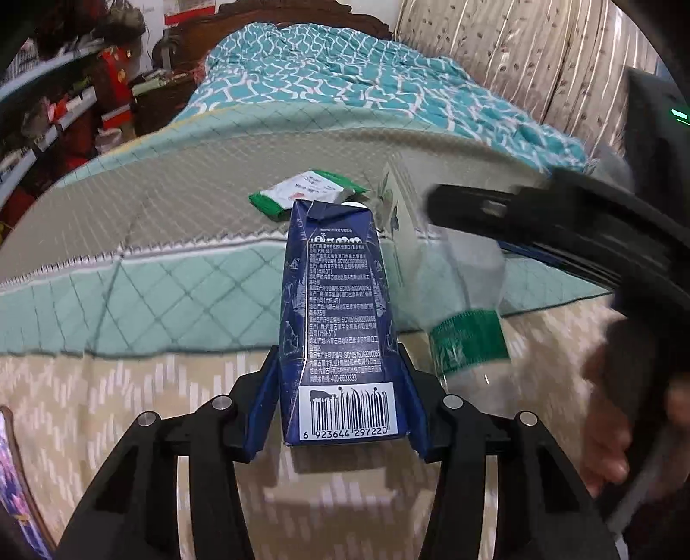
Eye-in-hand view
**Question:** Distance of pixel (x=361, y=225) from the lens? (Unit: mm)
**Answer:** 133

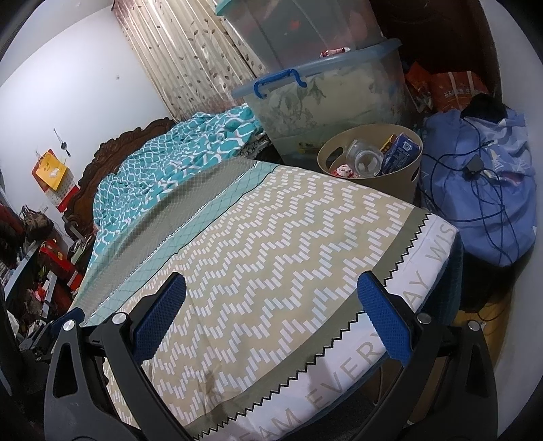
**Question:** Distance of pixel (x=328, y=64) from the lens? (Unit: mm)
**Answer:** 315

